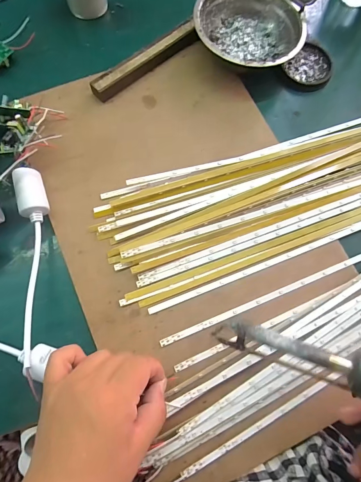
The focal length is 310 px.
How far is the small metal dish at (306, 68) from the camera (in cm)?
37.9
